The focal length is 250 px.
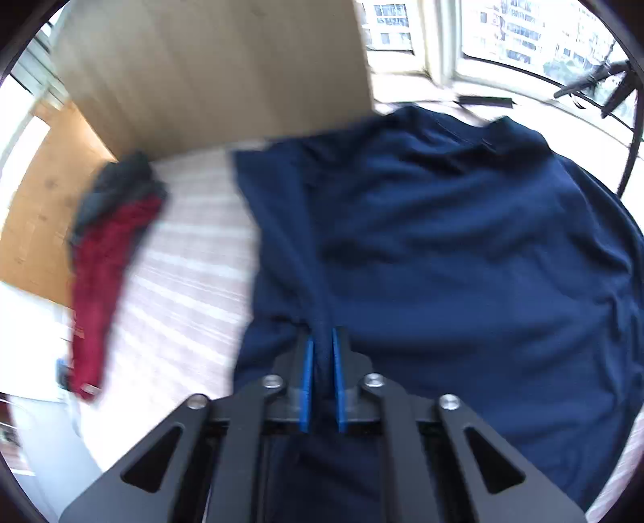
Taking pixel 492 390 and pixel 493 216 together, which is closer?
pixel 492 390

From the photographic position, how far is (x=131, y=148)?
0.338 metres

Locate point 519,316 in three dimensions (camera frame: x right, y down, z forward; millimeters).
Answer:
(153, 38, 142)

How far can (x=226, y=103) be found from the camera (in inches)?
9.22

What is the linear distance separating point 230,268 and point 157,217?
7.02 inches

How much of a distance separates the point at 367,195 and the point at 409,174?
44 mm

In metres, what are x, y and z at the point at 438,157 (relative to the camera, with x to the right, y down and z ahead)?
(0.109, -0.101, 0.195)

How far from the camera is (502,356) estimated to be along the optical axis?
0.141 meters

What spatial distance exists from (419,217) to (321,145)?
0.407 ft

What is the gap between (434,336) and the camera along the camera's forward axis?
15.7cm

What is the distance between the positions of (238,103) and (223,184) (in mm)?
101

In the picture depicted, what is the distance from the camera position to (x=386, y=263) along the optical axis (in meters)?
0.190

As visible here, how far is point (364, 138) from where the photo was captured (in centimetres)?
22.3

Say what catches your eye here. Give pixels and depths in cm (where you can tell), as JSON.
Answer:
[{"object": "wooden panel", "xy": [209, 72], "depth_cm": 19.1}, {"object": "red garment", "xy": [105, 277]}]

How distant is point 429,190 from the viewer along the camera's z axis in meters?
0.192

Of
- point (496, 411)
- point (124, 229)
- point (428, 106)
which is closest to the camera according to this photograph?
point (496, 411)

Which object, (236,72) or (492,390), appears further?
(236,72)

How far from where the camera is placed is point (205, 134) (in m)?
0.290
